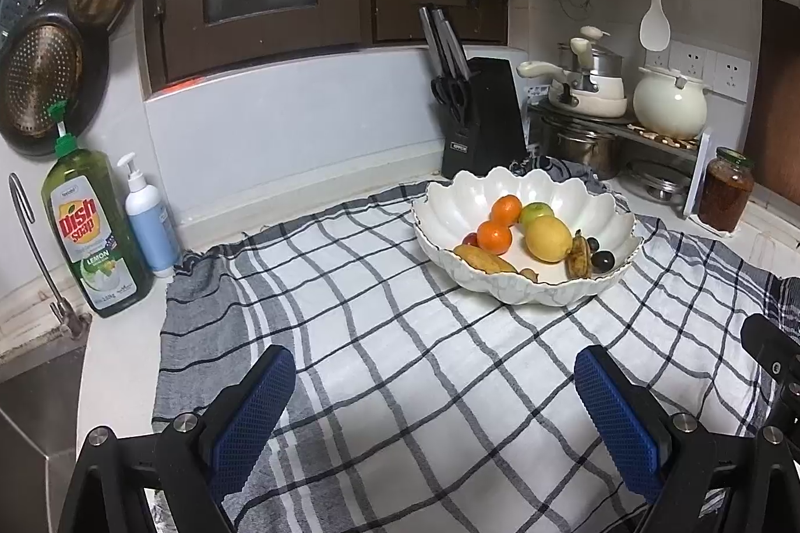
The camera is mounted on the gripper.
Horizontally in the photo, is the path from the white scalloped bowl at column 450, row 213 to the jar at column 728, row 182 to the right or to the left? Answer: right
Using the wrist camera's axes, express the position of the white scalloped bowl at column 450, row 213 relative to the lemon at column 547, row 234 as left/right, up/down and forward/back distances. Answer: left: 0.113 m, then up: 0.032 m, then forward: 0.087 m
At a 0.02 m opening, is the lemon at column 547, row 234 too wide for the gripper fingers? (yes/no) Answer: yes
